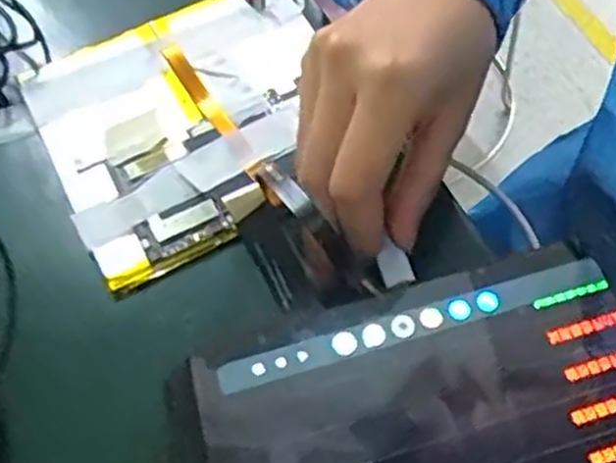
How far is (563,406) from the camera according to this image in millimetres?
238

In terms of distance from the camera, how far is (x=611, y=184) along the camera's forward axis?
28.3cm

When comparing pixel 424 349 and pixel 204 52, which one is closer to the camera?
pixel 424 349

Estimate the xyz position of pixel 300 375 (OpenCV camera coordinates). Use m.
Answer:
(-0.002, 0.047, 0.251)

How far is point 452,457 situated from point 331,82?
0.13 meters

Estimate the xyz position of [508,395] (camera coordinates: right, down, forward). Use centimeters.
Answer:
(6.5, 5.3, 24.2)

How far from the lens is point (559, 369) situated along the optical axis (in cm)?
24.4

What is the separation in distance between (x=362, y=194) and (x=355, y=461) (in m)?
0.09

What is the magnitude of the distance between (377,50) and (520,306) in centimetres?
9.8

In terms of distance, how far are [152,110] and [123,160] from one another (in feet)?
0.10

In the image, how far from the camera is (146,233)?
0.31 metres

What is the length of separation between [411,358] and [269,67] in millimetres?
162

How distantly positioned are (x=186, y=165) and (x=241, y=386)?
0.11 m

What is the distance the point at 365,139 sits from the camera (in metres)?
0.25

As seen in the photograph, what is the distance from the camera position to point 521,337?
251mm

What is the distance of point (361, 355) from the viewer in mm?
253

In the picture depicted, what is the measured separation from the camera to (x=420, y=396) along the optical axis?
9.65 inches

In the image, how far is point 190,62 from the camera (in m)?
0.35

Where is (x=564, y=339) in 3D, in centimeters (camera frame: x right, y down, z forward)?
(8.6, 3.6, 25.0)

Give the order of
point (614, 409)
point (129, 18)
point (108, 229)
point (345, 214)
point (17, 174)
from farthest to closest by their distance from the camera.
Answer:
point (129, 18), point (17, 174), point (108, 229), point (345, 214), point (614, 409)

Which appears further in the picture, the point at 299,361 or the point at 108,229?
the point at 108,229

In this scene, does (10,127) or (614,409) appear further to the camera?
(10,127)

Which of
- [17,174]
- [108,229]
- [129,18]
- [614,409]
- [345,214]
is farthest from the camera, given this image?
[129,18]
